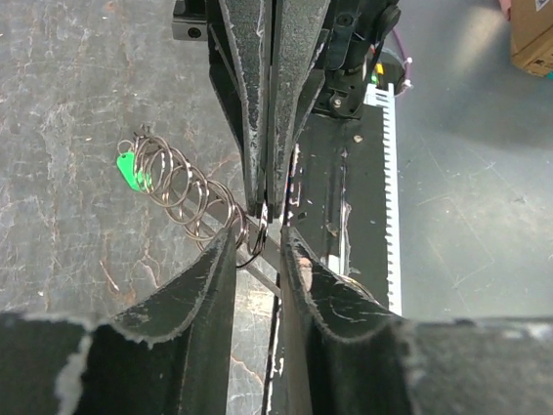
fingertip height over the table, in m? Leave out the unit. 0.269
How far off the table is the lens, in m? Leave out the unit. 0.407
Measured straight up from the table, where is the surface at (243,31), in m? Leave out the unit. 0.314
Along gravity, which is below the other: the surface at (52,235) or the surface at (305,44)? surface at (52,235)
